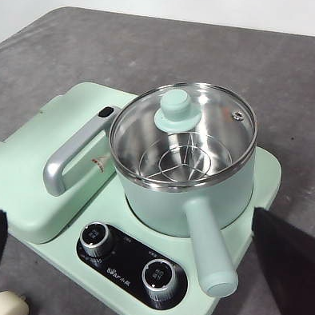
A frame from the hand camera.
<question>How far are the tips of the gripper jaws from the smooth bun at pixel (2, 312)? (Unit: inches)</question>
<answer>13.4 inches</answer>
